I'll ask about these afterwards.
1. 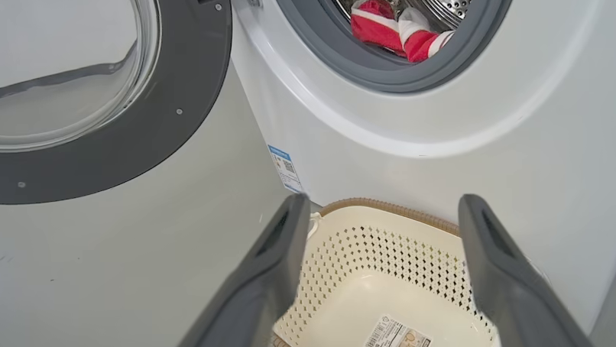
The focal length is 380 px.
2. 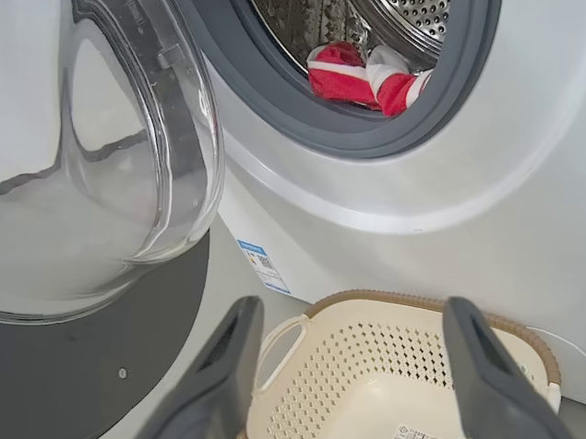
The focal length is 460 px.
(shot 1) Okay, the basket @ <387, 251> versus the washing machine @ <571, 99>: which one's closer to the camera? The washing machine.
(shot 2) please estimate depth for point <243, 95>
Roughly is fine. Approx. 52 centimeters.
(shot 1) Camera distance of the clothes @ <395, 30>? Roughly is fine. Approx. 48 centimeters.
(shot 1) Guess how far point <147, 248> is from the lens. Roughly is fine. Approx. 82 centimeters.
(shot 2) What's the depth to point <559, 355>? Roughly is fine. Approx. 41 centimeters.
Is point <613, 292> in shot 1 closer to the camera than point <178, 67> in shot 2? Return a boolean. False
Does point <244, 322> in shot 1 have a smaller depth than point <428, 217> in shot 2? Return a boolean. True
